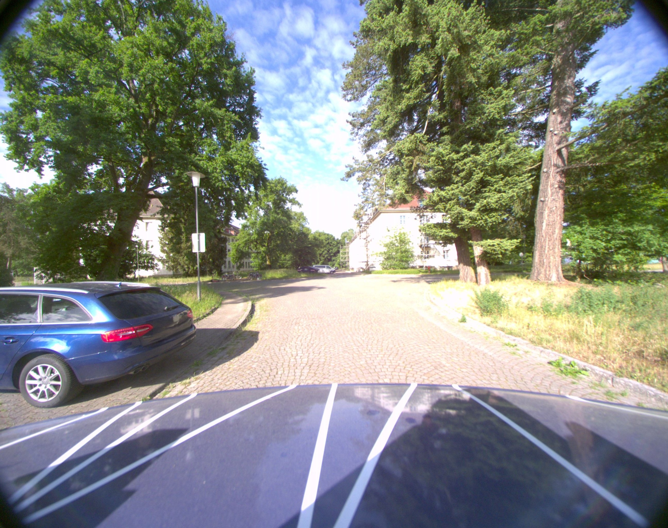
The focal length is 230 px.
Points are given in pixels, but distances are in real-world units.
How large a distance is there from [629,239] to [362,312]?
9.81 m

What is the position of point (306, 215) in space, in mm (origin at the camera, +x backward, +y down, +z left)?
(-79649, -17302, 9726)

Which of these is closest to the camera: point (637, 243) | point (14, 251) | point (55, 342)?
point (55, 342)

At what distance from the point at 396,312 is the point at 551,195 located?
333 inches

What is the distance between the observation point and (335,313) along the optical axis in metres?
8.42

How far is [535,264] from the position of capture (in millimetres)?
10626

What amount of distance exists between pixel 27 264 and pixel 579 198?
335 feet

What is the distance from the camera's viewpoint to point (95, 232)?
14.5 m

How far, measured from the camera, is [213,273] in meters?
37.3

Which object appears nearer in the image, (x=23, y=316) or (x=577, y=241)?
(x=23, y=316)

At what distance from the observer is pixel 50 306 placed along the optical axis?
3.04 m

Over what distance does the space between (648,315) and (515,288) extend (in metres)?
4.48

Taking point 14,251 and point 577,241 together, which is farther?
point 14,251

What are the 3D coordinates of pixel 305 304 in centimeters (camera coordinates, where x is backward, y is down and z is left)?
(-1047, 170, 132)

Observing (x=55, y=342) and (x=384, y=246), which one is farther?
(x=384, y=246)

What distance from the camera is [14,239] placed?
53398 mm

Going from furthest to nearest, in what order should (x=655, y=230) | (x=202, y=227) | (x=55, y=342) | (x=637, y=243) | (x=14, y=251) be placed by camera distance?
(x=14, y=251), (x=202, y=227), (x=655, y=230), (x=637, y=243), (x=55, y=342)

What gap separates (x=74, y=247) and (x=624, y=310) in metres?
26.4

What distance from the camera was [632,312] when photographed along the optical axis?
5.23m

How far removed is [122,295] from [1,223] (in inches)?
3342

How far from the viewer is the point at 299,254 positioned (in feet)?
216

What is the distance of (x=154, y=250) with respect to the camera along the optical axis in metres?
44.2

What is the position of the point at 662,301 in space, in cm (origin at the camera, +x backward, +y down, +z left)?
(-592, 88, -825)
